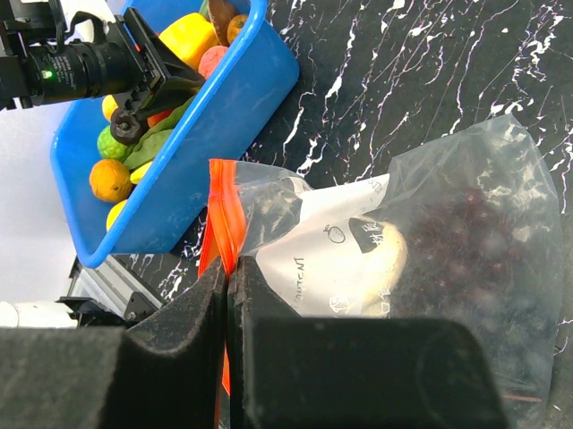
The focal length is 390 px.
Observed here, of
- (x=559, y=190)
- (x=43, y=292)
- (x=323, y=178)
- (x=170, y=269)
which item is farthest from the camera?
(x=43, y=292)

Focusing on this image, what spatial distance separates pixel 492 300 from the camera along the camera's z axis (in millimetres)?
311

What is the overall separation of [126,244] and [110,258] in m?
0.220

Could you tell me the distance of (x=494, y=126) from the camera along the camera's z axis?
0.347 metres

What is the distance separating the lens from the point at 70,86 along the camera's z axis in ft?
1.224

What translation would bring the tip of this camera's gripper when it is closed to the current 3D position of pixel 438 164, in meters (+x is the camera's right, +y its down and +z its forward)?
(0.156, -0.064, 0.211)

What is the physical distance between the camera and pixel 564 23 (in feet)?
1.100

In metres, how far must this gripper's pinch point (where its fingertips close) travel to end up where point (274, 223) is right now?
0.023

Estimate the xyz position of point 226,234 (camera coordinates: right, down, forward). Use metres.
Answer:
(-0.021, 0.007, 0.133)

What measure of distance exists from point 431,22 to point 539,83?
12.7 cm

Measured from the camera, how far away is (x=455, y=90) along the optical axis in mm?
375

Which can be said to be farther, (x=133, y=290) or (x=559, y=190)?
(x=133, y=290)

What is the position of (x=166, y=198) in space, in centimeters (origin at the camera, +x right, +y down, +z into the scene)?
(-15.0, -2.0, 47.3)

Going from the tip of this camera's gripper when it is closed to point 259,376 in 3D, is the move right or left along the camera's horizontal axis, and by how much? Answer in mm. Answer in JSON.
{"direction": "right", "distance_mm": 19}

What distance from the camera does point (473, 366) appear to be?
0.033 metres

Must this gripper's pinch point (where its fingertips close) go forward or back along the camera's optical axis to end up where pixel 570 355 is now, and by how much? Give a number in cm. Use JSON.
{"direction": "forward", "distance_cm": 13.8}

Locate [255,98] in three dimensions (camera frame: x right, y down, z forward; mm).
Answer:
(-37, -136, 456)

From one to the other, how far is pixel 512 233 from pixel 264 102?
297mm

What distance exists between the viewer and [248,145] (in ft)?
1.671

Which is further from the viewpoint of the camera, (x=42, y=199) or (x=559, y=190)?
(x=42, y=199)

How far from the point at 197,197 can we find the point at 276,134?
0.135 m

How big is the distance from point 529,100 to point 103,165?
0.532 metres

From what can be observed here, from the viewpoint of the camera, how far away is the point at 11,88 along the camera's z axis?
32.9 centimetres

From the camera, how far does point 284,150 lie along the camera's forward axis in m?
0.483

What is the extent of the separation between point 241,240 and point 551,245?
27.3cm

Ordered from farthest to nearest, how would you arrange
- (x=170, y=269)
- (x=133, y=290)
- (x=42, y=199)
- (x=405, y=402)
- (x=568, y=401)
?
(x=42, y=199), (x=133, y=290), (x=170, y=269), (x=568, y=401), (x=405, y=402)

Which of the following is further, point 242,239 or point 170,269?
point 170,269
